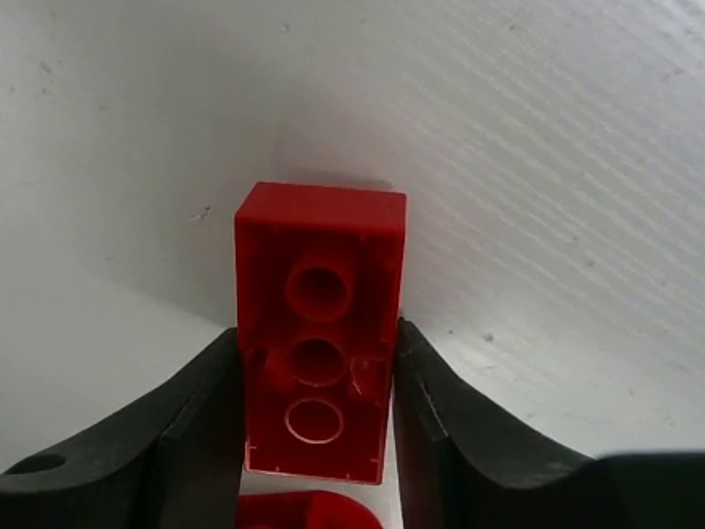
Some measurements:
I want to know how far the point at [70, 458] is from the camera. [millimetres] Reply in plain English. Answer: The depth of the point at [70, 458] is 75 millimetres.
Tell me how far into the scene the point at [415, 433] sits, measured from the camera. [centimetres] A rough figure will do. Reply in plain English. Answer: Along the camera's viewing axis, the point at [415, 433] is 9 centimetres out.
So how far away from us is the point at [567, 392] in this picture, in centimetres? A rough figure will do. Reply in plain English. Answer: Measured from the camera, the point at [567, 392] is 16 centimetres away.
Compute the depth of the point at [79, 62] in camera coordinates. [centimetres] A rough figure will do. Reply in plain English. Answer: The point at [79, 62] lies at roughly 13 centimetres from the camera.
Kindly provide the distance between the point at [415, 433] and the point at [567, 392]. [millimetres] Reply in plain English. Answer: Taking depth into account, the point at [415, 433] and the point at [567, 392] are 76 millimetres apart.
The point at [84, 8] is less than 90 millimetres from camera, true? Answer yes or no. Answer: No.
